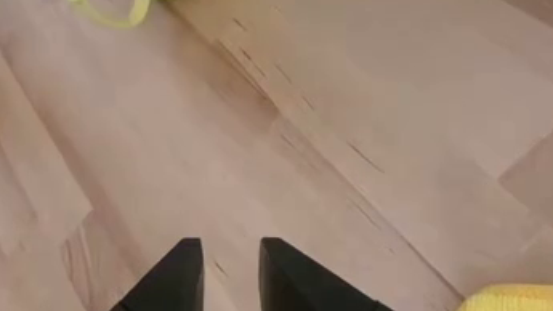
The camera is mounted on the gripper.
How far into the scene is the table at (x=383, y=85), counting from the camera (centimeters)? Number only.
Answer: 28.7
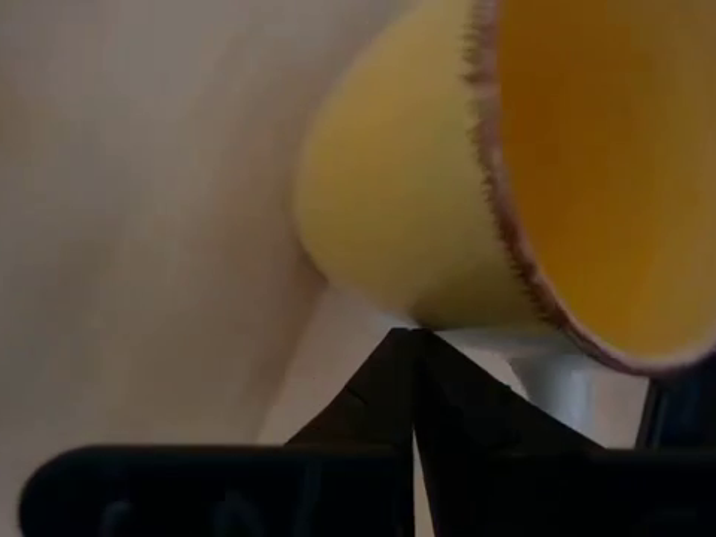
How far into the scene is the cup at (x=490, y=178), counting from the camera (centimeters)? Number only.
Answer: 7.0
